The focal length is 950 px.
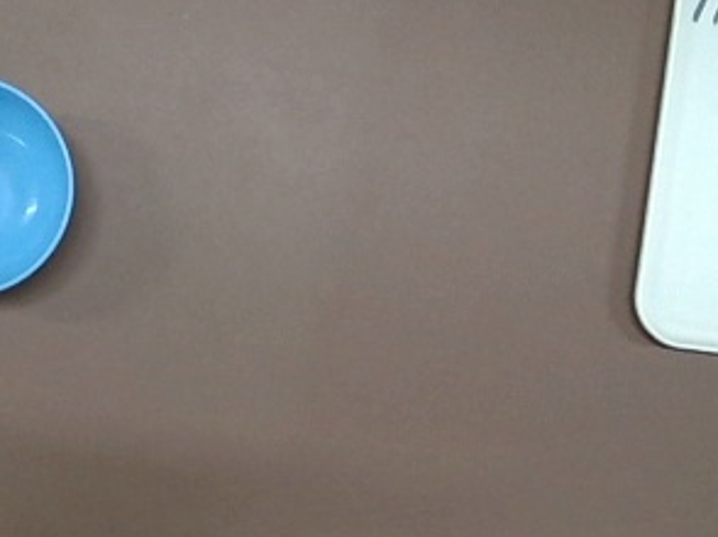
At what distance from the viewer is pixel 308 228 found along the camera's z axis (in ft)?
2.060

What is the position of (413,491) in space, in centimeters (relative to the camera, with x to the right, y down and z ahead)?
(3.5, 14.9, 64.2)

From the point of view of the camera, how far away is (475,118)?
0.644 meters

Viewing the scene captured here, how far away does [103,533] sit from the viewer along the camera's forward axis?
0.610m

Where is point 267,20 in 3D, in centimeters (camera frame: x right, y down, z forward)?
(-6.1, -16.3, 62.2)

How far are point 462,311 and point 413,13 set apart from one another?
200mm

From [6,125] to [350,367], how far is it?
272 millimetres

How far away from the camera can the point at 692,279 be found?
0.665 meters

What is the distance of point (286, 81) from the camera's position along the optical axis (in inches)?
24.57

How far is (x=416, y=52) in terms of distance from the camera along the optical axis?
2.091 feet

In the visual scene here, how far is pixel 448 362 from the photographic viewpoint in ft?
2.113

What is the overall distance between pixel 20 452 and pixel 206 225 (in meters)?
0.194

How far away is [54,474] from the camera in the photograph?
1.984 ft

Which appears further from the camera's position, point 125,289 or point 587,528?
point 587,528

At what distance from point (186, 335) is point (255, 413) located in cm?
6.9

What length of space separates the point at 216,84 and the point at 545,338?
27.6 centimetres

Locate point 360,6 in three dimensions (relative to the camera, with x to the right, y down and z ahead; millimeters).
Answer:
(-1, -173, 631)

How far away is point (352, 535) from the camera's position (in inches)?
25.04

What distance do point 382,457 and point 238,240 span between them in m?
0.174

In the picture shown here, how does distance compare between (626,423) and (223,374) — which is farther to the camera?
(626,423)
